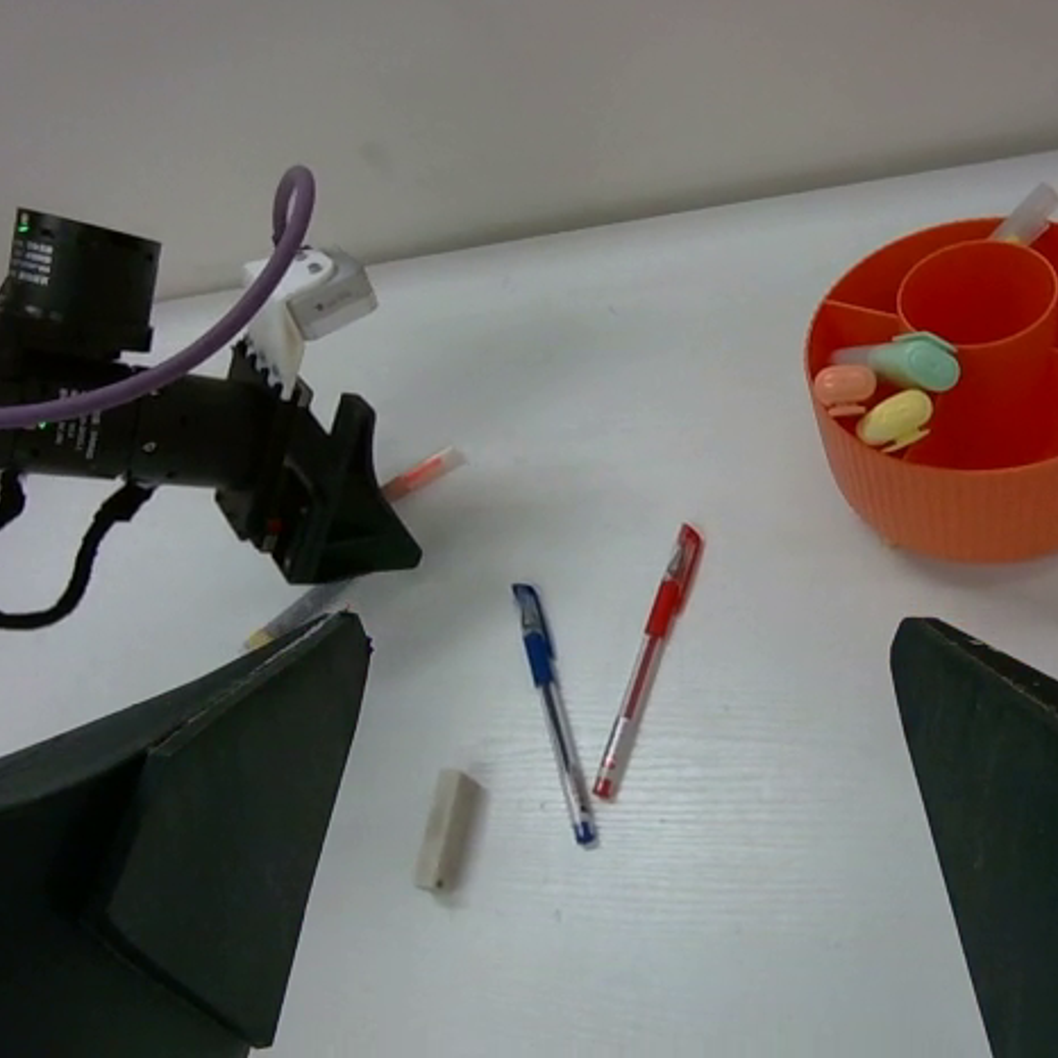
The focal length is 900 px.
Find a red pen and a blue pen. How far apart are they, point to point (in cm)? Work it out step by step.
Red pen: at (668, 602), depth ~ 45.8 cm
Blue pen: at (532, 616), depth ~ 48.0 cm
Offset across the image ~ 7.2 cm
Depth offset = 48.0 - 45.8 = 2.2 cm
Straight-line distance = sqrt(offset across the image**2 + depth offset**2) = sqrt(7.2**2 + 2.2**2) = 7.5 cm
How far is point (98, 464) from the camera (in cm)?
38.8
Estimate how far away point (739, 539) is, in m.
0.473
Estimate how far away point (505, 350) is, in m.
0.620
